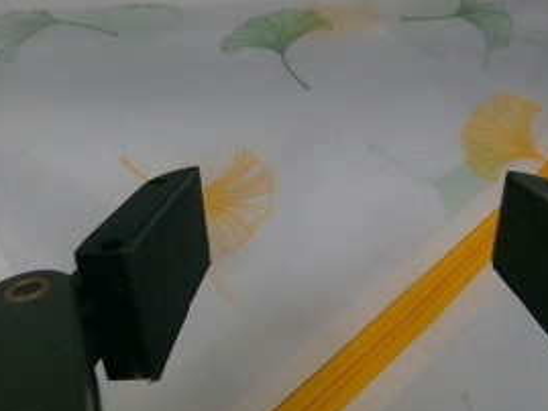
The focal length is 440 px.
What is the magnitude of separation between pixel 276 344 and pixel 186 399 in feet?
0.10

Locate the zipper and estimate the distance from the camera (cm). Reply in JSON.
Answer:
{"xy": [461, 259], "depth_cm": 15.0}

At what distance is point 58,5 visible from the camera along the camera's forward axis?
228 millimetres

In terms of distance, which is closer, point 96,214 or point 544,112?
point 96,214

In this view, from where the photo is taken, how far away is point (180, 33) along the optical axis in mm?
222

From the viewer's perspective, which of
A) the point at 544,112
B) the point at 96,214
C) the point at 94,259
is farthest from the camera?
the point at 544,112

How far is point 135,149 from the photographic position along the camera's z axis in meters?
0.18

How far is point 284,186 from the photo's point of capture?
17.1 centimetres

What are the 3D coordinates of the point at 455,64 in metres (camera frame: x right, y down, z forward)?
(0.088, -0.069, 0.206)

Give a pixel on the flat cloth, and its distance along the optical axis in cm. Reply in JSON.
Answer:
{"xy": [347, 210], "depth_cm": 16.3}

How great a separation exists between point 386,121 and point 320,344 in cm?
10.1

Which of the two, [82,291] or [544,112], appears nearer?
[82,291]

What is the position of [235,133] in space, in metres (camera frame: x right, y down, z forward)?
(-0.015, -0.030, 0.186)

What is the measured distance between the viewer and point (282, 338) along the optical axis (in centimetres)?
13.8

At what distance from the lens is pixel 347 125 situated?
186 millimetres

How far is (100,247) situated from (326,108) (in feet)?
0.45

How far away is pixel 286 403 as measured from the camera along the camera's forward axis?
12.7cm

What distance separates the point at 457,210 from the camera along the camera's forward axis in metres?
0.16

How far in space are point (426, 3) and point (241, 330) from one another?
0.654 ft
